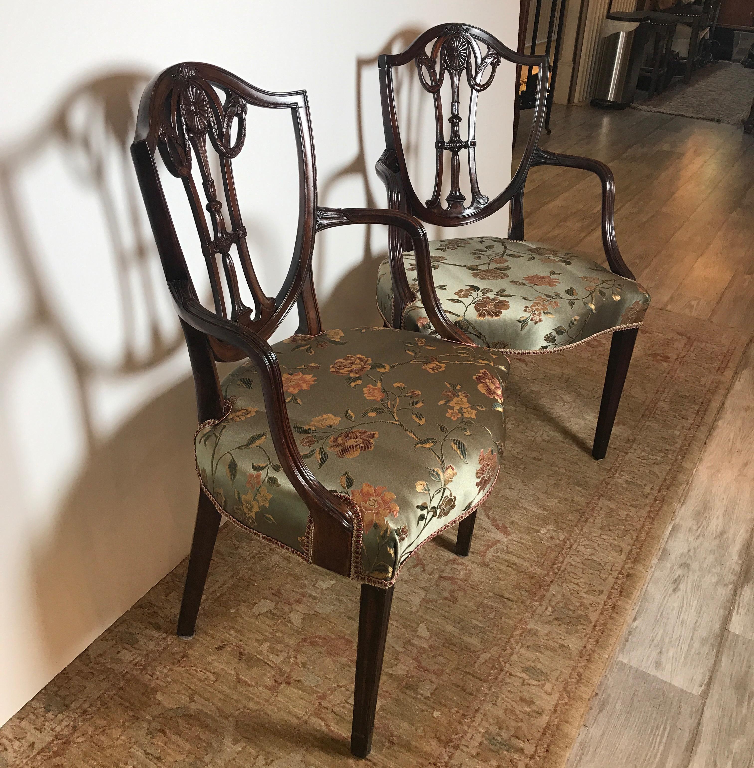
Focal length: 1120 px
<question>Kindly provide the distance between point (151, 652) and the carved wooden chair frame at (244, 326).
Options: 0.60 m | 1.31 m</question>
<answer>0.60 m</answer>
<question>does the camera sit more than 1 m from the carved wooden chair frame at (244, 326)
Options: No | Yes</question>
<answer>Yes</answer>
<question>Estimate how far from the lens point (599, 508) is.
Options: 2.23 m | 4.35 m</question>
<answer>2.23 m</answer>
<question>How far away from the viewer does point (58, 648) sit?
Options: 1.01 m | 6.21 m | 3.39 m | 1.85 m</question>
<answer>1.85 m</answer>
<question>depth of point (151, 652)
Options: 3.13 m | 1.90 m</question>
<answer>1.90 m</answer>
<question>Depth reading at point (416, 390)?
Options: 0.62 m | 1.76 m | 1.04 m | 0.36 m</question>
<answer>1.76 m</answer>
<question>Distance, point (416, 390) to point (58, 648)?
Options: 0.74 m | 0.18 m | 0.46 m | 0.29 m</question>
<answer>0.74 m</answer>
